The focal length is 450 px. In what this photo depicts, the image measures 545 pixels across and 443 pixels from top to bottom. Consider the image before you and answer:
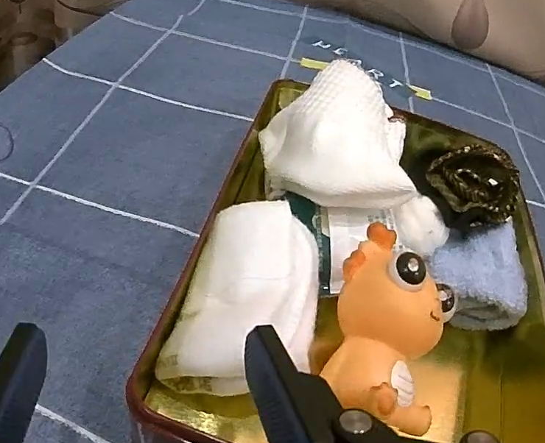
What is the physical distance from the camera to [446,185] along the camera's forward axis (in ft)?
0.787

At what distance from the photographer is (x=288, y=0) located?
1.761ft

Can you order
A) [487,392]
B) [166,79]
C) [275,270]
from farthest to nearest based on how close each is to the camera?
[166,79] > [487,392] > [275,270]

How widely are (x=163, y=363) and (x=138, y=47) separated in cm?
32.4

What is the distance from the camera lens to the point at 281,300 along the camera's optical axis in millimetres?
171

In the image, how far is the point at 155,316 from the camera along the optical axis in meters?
0.209

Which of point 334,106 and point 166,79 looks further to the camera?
point 166,79

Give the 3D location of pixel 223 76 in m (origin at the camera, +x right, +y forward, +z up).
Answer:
(-0.039, 0.382, 0.127)

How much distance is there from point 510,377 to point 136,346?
19.9 cm

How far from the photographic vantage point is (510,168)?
24.9cm

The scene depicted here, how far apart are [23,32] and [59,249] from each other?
0.591 m

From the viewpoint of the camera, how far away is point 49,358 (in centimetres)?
17.9

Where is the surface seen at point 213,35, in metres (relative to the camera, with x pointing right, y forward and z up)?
(-0.054, 0.437, 0.191)

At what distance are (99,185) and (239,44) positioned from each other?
0.244 m

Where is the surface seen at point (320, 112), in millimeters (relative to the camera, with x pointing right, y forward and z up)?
(26, 227, 55)

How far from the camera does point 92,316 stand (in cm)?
20.0

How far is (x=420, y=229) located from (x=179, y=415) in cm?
14.7

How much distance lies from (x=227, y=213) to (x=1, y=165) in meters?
0.171

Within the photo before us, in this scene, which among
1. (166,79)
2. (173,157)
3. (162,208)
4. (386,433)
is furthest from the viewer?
(166,79)

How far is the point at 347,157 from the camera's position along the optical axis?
0.216 meters

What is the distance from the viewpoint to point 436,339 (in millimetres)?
177

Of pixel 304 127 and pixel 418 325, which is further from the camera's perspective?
pixel 304 127

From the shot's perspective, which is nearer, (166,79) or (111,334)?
(111,334)
